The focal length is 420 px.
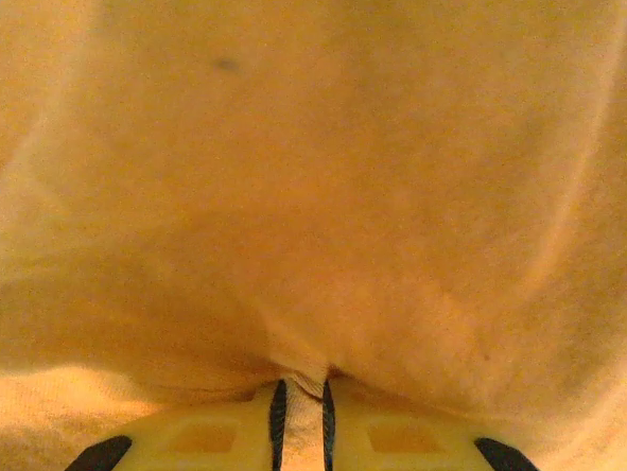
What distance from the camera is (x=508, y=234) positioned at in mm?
82

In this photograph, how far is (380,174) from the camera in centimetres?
7.5

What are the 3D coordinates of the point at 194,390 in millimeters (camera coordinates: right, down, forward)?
(-25, 33, 86)

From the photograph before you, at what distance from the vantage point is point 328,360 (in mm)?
89

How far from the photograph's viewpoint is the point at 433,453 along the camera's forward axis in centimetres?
6.1

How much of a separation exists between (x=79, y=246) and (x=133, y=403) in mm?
35

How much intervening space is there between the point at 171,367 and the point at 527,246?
0.252 ft

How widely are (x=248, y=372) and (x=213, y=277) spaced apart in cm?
2.2

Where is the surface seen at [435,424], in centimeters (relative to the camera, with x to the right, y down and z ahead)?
(2.0, 3.2, 6.9)

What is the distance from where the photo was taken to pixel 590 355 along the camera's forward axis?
9.6 cm

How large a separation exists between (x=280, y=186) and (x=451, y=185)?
31 mm

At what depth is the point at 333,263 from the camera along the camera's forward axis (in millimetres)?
82

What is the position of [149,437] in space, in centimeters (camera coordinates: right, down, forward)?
(-2.5, 3.1, 6.3)

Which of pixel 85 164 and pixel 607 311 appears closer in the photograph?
pixel 85 164

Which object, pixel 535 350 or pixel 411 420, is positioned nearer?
pixel 411 420

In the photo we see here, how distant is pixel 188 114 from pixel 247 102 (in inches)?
0.41

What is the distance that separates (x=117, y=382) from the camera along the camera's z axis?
85mm

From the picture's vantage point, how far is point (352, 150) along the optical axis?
73 millimetres

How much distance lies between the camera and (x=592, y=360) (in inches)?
3.78

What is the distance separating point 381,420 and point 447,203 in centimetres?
4.1
